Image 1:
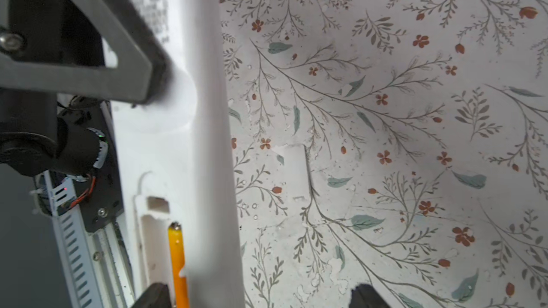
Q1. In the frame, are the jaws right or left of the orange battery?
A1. right

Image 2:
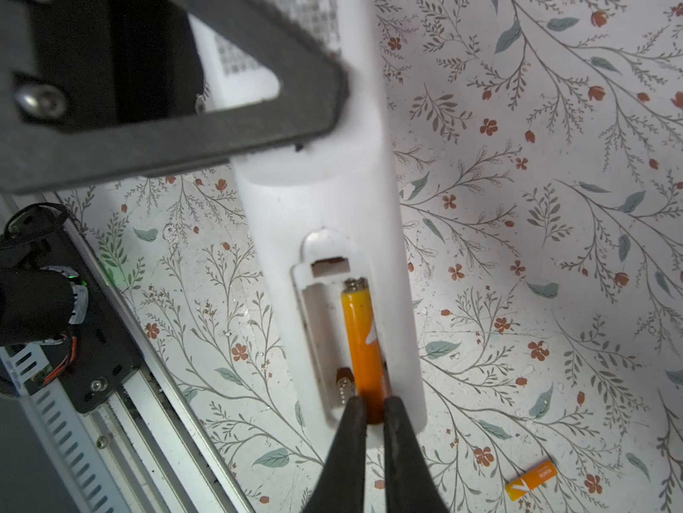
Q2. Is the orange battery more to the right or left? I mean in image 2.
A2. right

